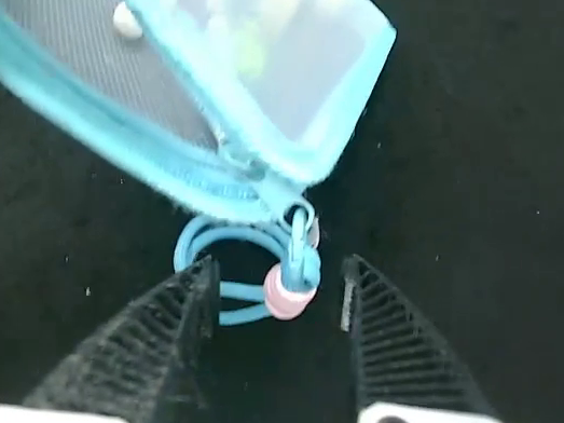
The surface at <491, 16> and the surface at <2, 255>: which one is nearer to the camera?
A) the surface at <2, 255>
B) the surface at <491, 16>
A) the surface at <2, 255>
The surface at <52, 352> and the surface at <153, 341>: which one is nearer to the camera?
A) the surface at <52, 352>
B) the surface at <153, 341>
B) the surface at <153, 341>
Determine whether the surface at <462, 51> is positioned at a distance of less than 0.2 m from the camera.
A) Yes
B) No
B) No
Roughly how far is the surface at <462, 51> from the surface at <491, 16> in the actual scene?
A) 0.03 m
B) 0.05 m
C) 0.01 m
D) 0.02 m
A) 0.03 m
If I'm looking through this camera, how far away is the surface at <462, 146>?
A) 0.27 m
B) 0.13 m
A) 0.27 m
depth from camera for the surface at <517, 260>
A) 0.06 m
B) 0.12 m
C) 0.57 m
D) 0.26 m
D) 0.26 m
